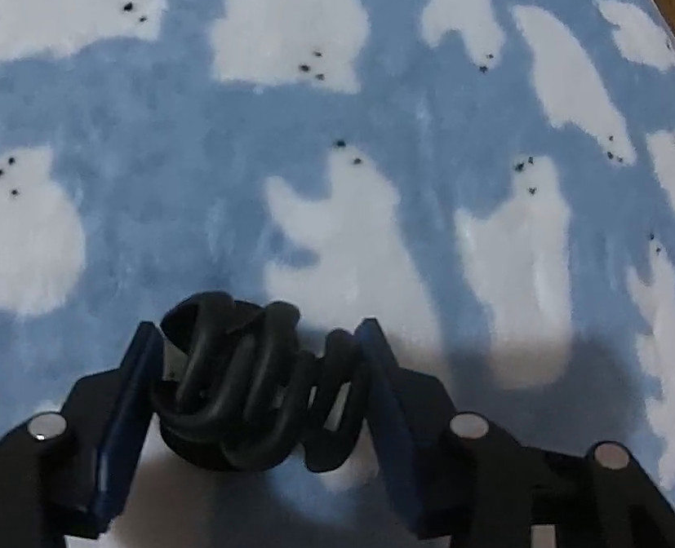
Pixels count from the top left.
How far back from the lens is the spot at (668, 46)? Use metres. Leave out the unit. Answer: 0.231
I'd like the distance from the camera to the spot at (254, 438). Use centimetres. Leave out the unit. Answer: 9.2
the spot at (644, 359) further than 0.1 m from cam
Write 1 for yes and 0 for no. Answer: 1
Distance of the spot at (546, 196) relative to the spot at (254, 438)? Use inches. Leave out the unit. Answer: 5.4
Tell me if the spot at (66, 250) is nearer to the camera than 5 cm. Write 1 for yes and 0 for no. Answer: 0
